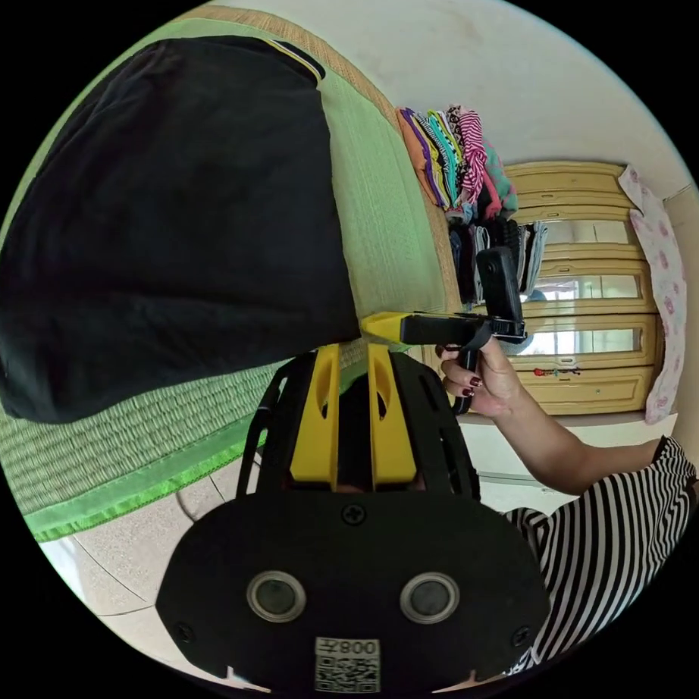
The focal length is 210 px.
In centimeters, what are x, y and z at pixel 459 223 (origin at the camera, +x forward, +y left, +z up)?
(82.1, -50.6, 59.2)

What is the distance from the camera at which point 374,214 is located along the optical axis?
0.295 m

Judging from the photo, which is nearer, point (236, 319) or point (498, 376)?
point (236, 319)

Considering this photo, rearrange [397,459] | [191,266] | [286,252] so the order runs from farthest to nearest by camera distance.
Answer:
[286,252]
[191,266]
[397,459]

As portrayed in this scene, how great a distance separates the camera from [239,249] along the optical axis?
0.119 meters

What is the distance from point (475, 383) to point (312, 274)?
19.2 centimetres

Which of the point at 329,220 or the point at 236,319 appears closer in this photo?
the point at 236,319

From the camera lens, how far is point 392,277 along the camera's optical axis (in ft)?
1.057

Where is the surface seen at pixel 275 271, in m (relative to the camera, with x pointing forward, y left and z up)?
(0.143, 0.053, 0.056)

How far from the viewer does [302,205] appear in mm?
157

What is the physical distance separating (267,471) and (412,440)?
2.03 inches

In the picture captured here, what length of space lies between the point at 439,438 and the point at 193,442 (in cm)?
13.7

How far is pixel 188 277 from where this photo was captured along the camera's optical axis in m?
0.094

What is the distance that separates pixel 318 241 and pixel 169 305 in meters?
0.132

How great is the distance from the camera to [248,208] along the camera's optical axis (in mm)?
121

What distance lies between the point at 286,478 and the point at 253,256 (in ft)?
0.432

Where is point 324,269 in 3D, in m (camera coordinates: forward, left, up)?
(0.183, 0.022, 0.071)

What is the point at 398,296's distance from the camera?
1.093ft

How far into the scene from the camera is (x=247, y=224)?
122mm

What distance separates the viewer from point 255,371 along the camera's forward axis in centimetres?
14.7

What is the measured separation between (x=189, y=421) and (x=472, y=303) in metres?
1.104

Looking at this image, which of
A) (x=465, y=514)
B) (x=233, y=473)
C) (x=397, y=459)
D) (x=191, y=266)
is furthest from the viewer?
(x=233, y=473)

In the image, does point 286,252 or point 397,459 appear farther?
point 286,252
